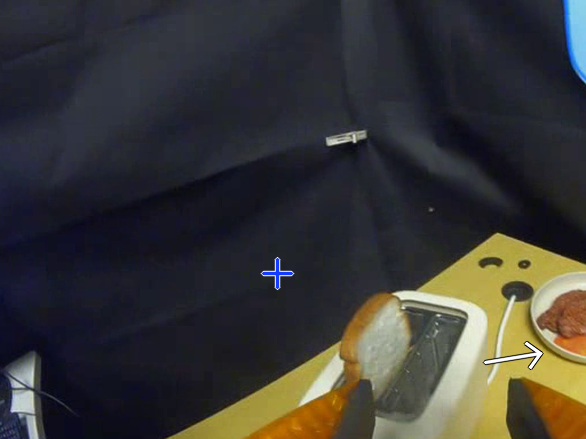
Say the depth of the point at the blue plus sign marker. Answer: 35.6 in.
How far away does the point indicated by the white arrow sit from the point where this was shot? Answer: 15.3 in.
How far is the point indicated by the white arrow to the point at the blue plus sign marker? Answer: 24.8 in.
